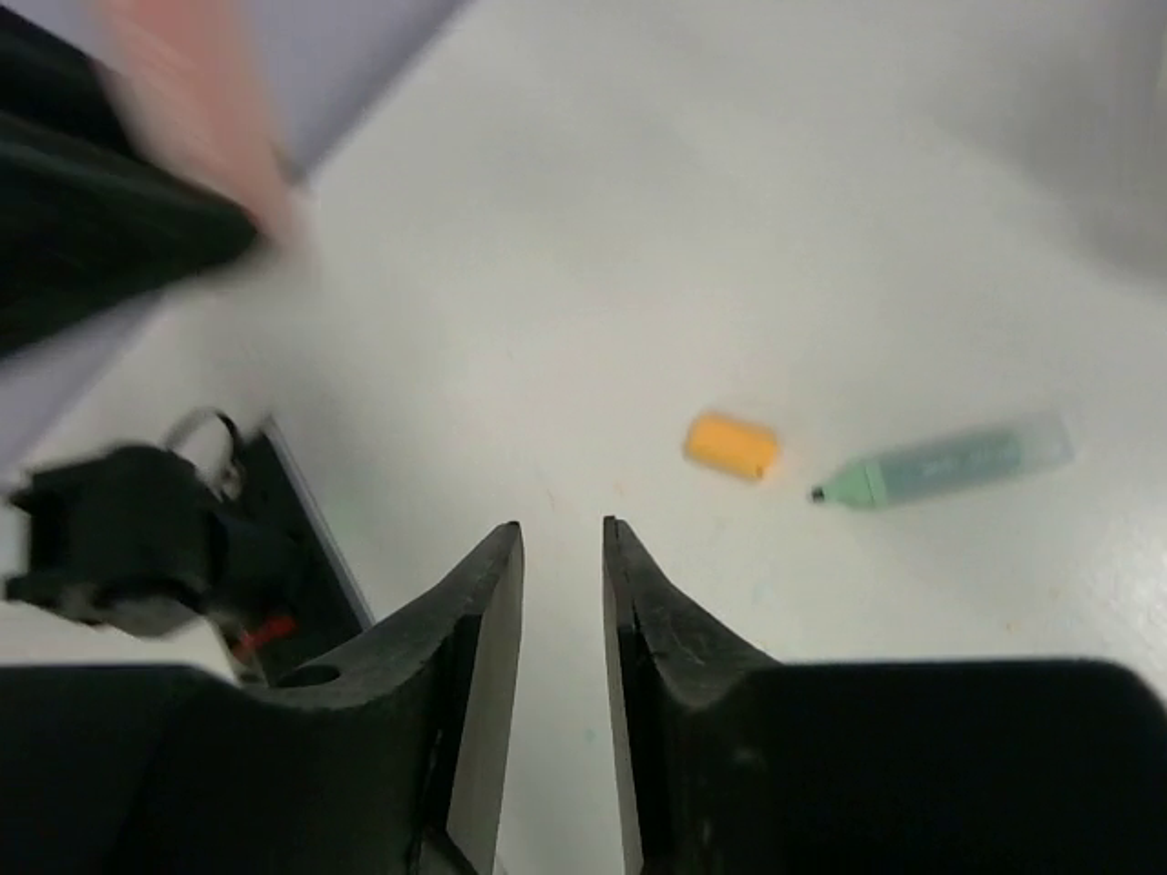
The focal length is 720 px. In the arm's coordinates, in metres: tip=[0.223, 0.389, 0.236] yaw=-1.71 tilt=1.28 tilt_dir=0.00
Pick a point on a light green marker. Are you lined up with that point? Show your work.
Light green marker: pixel (939, 463)
Where the gripper would land if lowered vertically: (774, 638)
Offset right in the image ≈ 0.080 m
Offset up in the image ≈ 0.067 m
Image right, in the arm's axes = (cos(yaw), sin(yaw)) = (cos(-1.71), sin(-1.71)) = (-0.139, -0.990)
Image up, in the arm's axes = (-sin(yaw), cos(yaw)) = (0.990, -0.139)
Move = offset right × image right + offset up × image up = 0.080 × (-0.139, -0.990) + 0.067 × (0.990, -0.139) = (0.055, -0.089) m
Goal = tip + move = (0.223, 0.389) + (0.055, -0.089) = (0.278, 0.300) m
Distance to move = √(0.055² + (-0.089)²) = 0.105 m
Lined up (within 0.02 m)? 0.105 ≥ 0.02, so no
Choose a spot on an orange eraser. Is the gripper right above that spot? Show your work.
Orange eraser: pixel (730, 445)
Where the gripper would land if lowered vertically: (774, 638)
Offset right in the image ≈ -0.008 m
Offset up in the image ≈ 0.089 m
Image right, in the arm's axes = (cos(yaw), sin(yaw)) = (cos(-1.71), sin(-1.71)) = (-0.139, -0.990)
Image up, in the arm's axes = (-sin(yaw), cos(yaw)) = (0.990, -0.139)
Move = offset right × image right + offset up × image up = -0.008 × (-0.139, -0.990) + 0.089 × (0.990, -0.139) = (0.089, -0.004) m
Goal = tip + move = (0.223, 0.389) + (0.089, -0.004) = (0.312, 0.385) m
Distance to move = √(0.089² + (-0.004)²) = 0.089 m
Lined up (within 0.02 m)? 0.089 ≥ 0.02, so no
